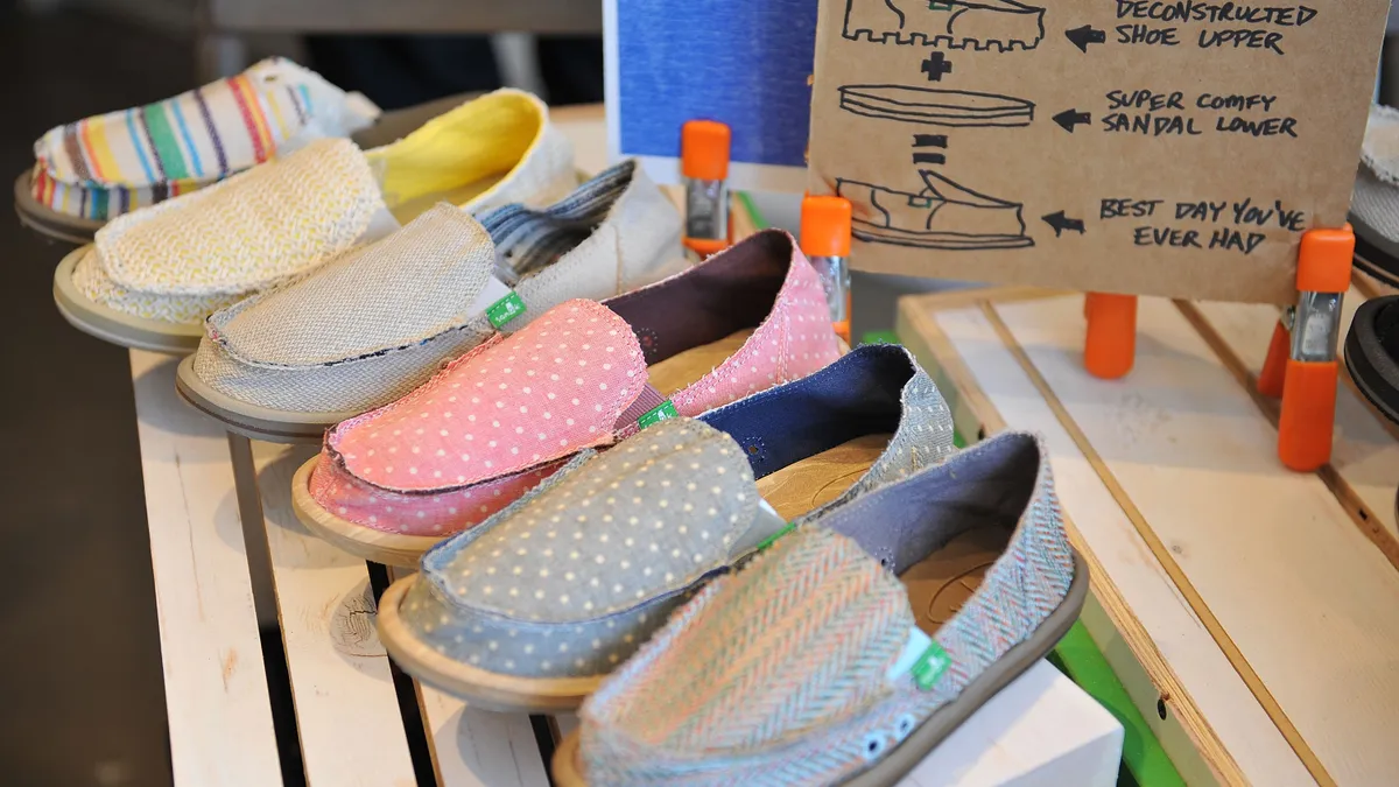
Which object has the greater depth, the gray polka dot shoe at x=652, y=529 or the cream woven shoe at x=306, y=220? cream woven shoe
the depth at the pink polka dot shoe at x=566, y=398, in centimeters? 76.4
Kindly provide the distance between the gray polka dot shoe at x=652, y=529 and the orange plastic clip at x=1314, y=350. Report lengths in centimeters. 34.5
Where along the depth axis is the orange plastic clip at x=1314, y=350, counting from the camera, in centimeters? 87.4
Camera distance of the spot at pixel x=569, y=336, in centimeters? 78.0
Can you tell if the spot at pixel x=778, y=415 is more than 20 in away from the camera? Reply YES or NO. YES
